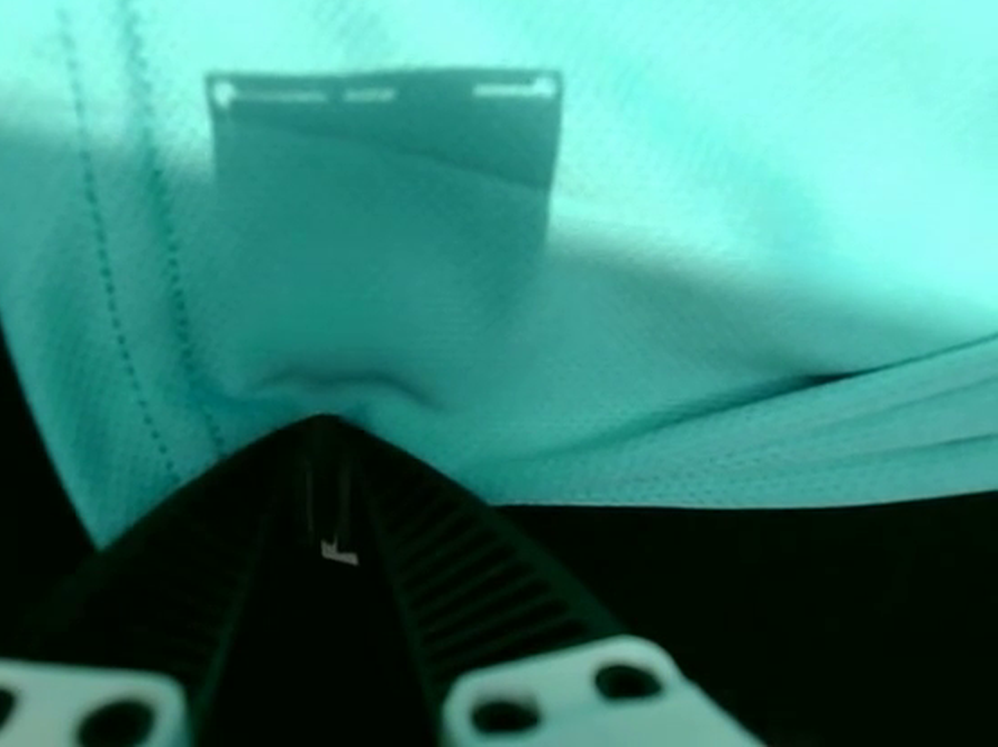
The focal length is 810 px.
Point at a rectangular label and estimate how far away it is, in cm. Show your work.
Pixel: (386, 135)
Opposite edges: (195, 242), (544, 242)
Apparent size = 544 - 195 = 349 px
Actual size ~ 4.8 cm
Depth = focal length * actual size / apparent size = 810 * 4.8 / 349 = 11.1 cm
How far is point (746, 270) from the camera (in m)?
0.117
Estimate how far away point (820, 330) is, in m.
0.123
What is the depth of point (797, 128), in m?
0.113
